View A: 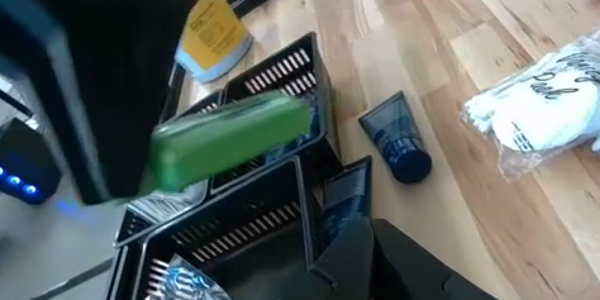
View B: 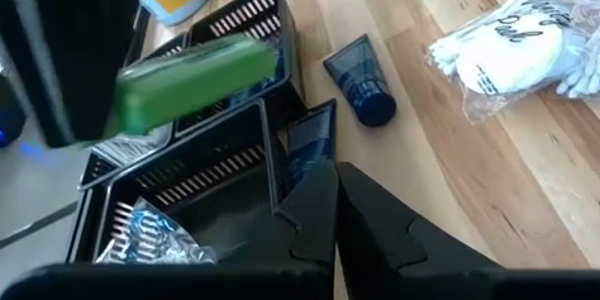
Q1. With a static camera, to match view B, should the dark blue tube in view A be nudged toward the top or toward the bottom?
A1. toward the top

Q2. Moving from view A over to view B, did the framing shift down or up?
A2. down

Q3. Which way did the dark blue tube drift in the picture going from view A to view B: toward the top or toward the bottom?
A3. toward the top

